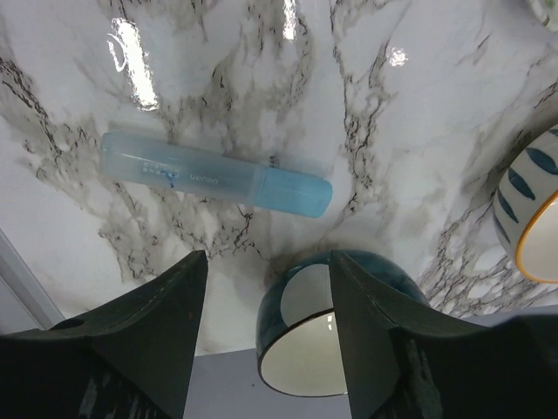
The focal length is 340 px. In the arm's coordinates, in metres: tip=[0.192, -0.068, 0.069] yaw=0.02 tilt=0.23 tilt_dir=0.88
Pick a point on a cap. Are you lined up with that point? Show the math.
Cap: at (296, 189)
Spot straight below the gripper: (257, 199)
Gap right in the image ≈ 0.021 m
Gap up in the image ≈ 0.003 m
Image right, in the arm's axes = (cos(yaw), sin(yaw)) = (cos(0.02), sin(0.02)) = (1.000, 0.020)
Image up, in the arm's axes = (-sin(yaw), cos(yaw)) = (-0.020, 1.000)
Move = gap right × image right + gap up × image up = 0.021 × (1.000, 0.020) + 0.003 × (-0.020, 1.000) = (0.021, 0.003) m
New position = tip + move = (0.192, -0.068) + (0.021, 0.003) = (0.213, -0.065) m
Distance to move = √(0.021² + 0.003²) = 0.021 m
Lined up (within 0.02 m)? 0.021 ≥ 0.02, so no
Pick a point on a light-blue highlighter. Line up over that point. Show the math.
Light-blue highlighter: at (183, 170)
Spot straight below the gripper: (257, 199)
Gap right in the image ≈ -0.035 m
Gap up in the image ≈ 0.020 m
Image right, in the arm's axes = (cos(yaw), sin(yaw)) = (cos(0.02), sin(0.02)) = (1.000, 0.020)
Image up, in the arm's axes = (-sin(yaw), cos(yaw)) = (-0.020, 1.000)
Move = gap right × image right + gap up × image up = -0.035 × (1.000, 0.020) + 0.020 × (-0.020, 1.000) = (-0.035, 0.019) m
New position = tip + move = (0.192, -0.068) + (-0.035, 0.019) = (0.157, -0.049) m
Distance to move = √((-0.035)² + 0.019²) = 0.040 m
Lined up before the move (within 0.02 m)? 0.040 ≥ 0.02, so no
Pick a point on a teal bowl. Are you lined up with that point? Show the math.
Teal bowl: at (301, 304)
Spot straight below the gripper: (257, 199)
Gap right in the image ≈ 0.017 m
Gap up in the image ≈ -0.044 m
Image right, in the arm's axes = (cos(yaw), sin(yaw)) = (cos(0.02), sin(0.02)) = (1.000, 0.020)
Image up, in the arm's axes = (-sin(yaw), cos(yaw)) = (-0.020, 1.000)
Move = gap right × image right + gap up × image up = 0.017 × (1.000, 0.020) + (-0.044) × (-0.020, 1.000) = (0.018, -0.044) m
New position = tip + move = (0.192, -0.068) + (0.018, -0.044) = (0.210, -0.112) m
Distance to move = √(0.018² + (-0.044)²) = 0.048 m
Lined up (within 0.02 m)? 0.048 ≥ 0.02, so no
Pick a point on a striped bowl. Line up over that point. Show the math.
Striped bowl: at (533, 209)
Spot straight below the gripper: (257, 199)
Gap right in the image ≈ 0.136 m
Gap up in the image ≈ 0.001 m
Image right, in the arm's axes = (cos(yaw), sin(yaw)) = (cos(0.02), sin(0.02)) = (1.000, 0.020)
Image up, in the arm's axes = (-sin(yaw), cos(yaw)) = (-0.020, 1.000)
Move = gap right × image right + gap up × image up = 0.136 × (1.000, 0.020) + 0.001 × (-0.020, 1.000) = (0.136, 0.004) m
New position = tip + move = (0.192, -0.068) + (0.136, 0.004) = (0.328, -0.064) m
Distance to move = √(0.136² + 0.004²) = 0.136 m
Lined up before the move (within 0.02 m)? 0.136 ≥ 0.02, so no
